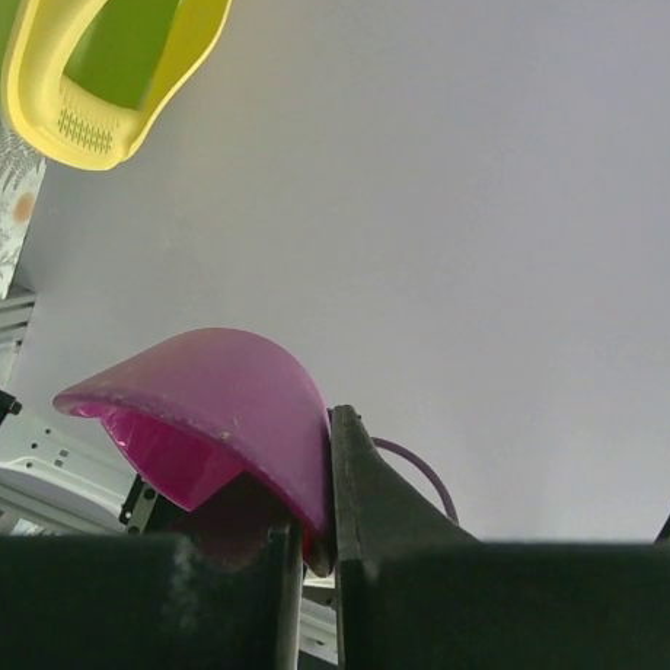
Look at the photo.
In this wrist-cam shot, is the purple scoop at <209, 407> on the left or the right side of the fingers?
left

